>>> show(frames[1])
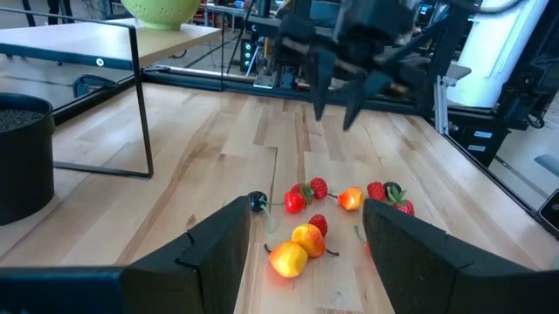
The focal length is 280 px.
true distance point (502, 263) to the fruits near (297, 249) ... 21 cm.
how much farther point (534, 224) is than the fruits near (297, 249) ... 13 cm.
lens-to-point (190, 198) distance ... 35 cm.
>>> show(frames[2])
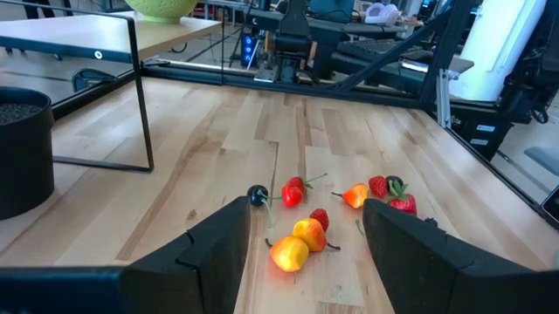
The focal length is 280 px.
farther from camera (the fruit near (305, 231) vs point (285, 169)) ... Point (285, 169).
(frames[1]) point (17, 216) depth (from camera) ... 27 cm.
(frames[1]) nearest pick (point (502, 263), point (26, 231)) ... Point (502, 263).
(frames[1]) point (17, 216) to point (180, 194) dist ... 15 cm.
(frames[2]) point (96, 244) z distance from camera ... 25 cm.
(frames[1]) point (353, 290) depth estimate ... 26 cm.
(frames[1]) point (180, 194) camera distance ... 35 cm.
